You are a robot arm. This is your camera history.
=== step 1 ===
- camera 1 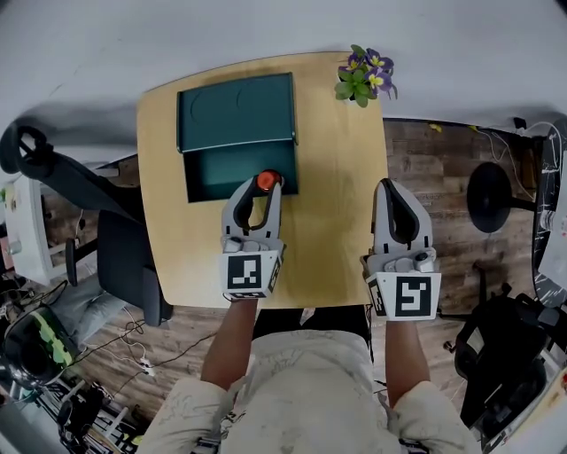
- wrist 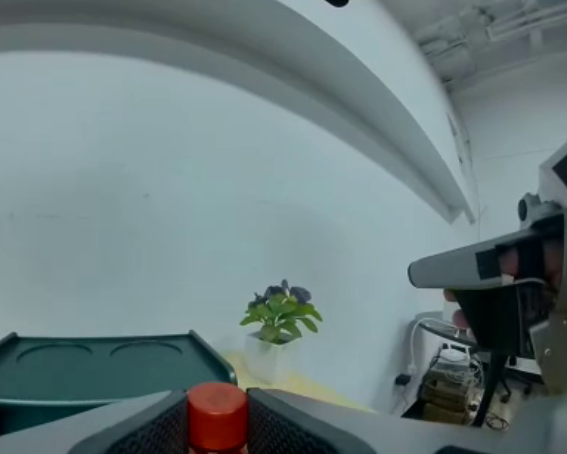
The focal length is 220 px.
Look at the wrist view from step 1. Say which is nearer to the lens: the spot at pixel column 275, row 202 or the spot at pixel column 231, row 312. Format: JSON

{"value": "spot at pixel column 231, row 312"}

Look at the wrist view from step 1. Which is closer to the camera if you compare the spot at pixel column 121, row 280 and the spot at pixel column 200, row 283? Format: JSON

{"value": "spot at pixel column 121, row 280"}

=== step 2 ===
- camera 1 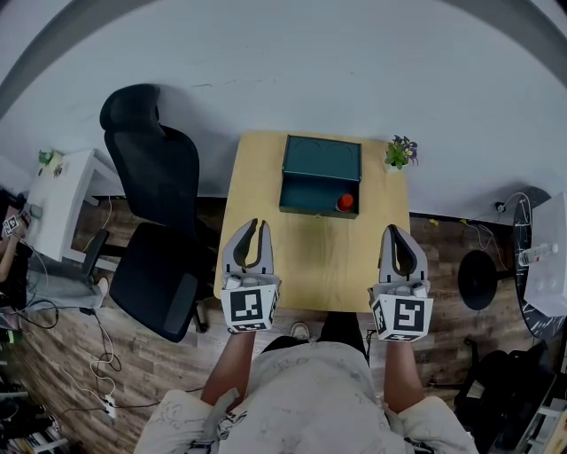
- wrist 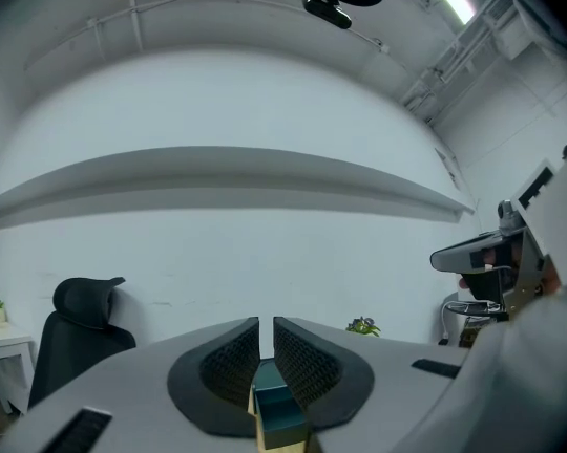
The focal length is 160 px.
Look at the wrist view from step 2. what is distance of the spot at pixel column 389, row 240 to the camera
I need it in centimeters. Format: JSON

{"value_cm": 78.6}

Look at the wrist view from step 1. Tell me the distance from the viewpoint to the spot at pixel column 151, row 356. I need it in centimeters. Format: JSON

{"value_cm": 17.5}

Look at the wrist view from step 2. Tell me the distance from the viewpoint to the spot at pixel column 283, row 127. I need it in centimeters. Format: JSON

{"value_cm": 60.4}

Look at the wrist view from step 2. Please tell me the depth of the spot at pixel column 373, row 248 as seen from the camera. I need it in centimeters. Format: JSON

{"value_cm": 73.0}

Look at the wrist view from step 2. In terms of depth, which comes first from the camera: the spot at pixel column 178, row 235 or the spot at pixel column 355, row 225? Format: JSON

{"value": "spot at pixel column 178, row 235"}

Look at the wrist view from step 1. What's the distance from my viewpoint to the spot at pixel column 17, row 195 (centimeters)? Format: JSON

{"value_cm": 18.7}

